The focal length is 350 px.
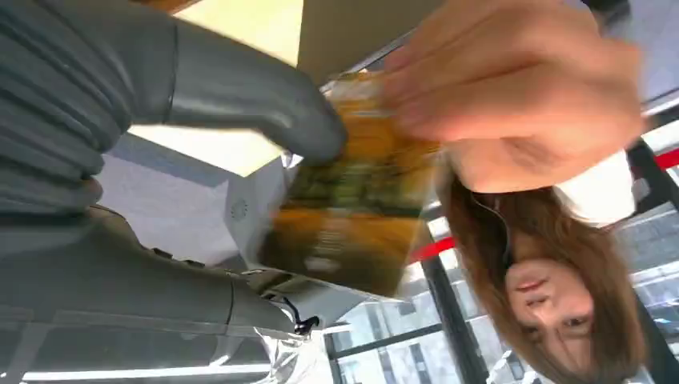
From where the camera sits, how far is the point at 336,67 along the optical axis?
0.229m

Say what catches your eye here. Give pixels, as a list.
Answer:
- blurry yellow-green card (352,200)
